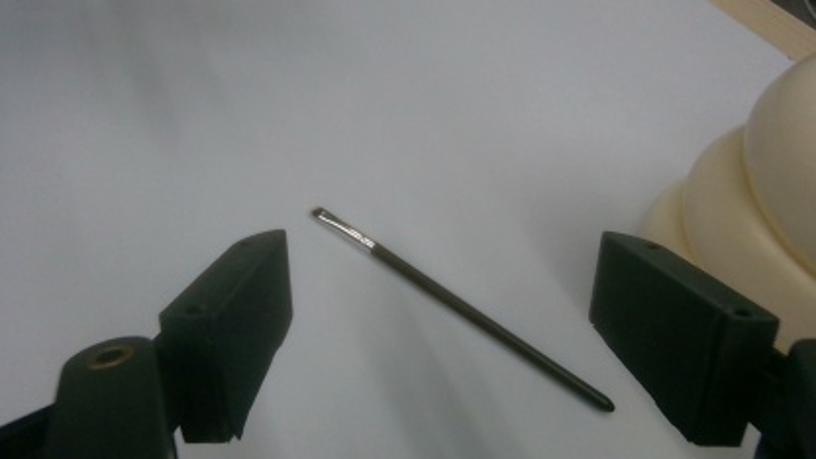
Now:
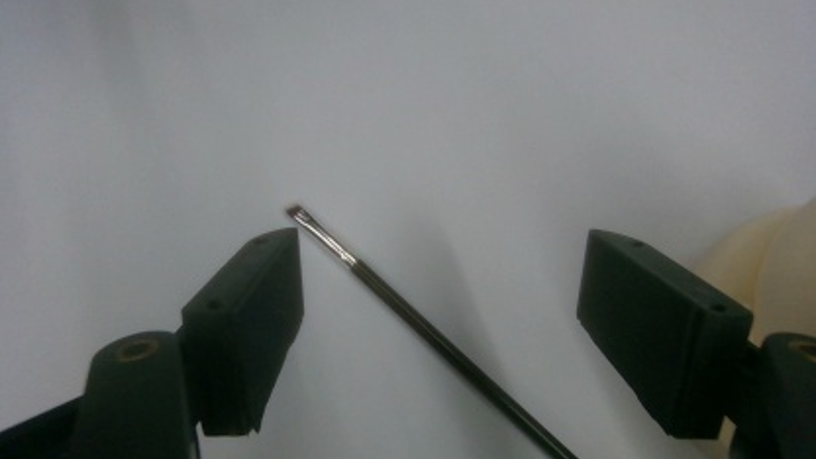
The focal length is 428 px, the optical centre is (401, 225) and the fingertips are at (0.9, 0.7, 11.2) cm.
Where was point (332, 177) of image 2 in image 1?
[346, 183]
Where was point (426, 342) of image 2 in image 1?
[453, 310]
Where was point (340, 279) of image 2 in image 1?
[360, 261]
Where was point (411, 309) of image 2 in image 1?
[433, 284]
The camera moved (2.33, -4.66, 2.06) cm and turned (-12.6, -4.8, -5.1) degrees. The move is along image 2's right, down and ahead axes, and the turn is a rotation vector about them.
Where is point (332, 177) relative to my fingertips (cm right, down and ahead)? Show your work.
Same point in image 1: (346, 183)
Lens distortion: small
Corrected for the turn = (346, 183) rotated by (12.6, 4.8, 5.1) degrees = (389, 82)
Disparity in y = 82 - 177 = -95 px
Pixels from centre = 82 - 225 = -143 px
Depth = (focal length * move down - pixels from centre * move ahead) / disparity = (428 * (-4.66) - (-143) * 2.06) / (-95) = (-1994.48 - (-294.58)) / (-95) = -1699.9 / (-95) = 17.9 cm
Right of the camera = (x - centre x) * depth / focal length = (332 - 401) * 17.9 / 428 = -2.9 cm
Down from the camera = (y - centre y) * depth / focal length = (177 - 225) * 17.9 / 428 = -2.0 cm
Offset = (right, down, depth) - fingertips = (-2.9, -2.0, 17.9) - (0.9, 0.7, 11.2) = (-3.8, -2.7, 6.7) cm
Would the fingertips close on that exact spot? no
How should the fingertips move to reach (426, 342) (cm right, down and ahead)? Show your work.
Same point in image 1: (453, 310)
Lens distortion: small
Corrected for the turn = (453, 310) rotated by (12.6, 4.8, 5.1) degrees = (485, 221)
Disparity in y = 221 - 342 = -121 px
Pixels from centre = 221 - 225 = -4 px
Depth = (focal length * move down - pixels from centre * move ahead) / disparity = (428 * (-4.66) - (-4) * 2.06) / (-121) = (-1994.48 - (-8.24)) / (-121) = -1986.24 / (-121) = 16.4 cm
Right of the camera = (x - centre x) * depth / focal length = (426 - 401) * 16.4 / 428 = 1.0 cm
Down from the camera = (y - centre y) * depth / focal length = (342 - 225) * 16.4 / 428 = 4.5 cm
Offset = (right, down, depth) - fingertips = (1.0, 4.5, 16.4) - (0.9, 0.7, 11.2) = (0.1, 3.8, 5.2) cm
Would the fingertips close on that exact spot? no
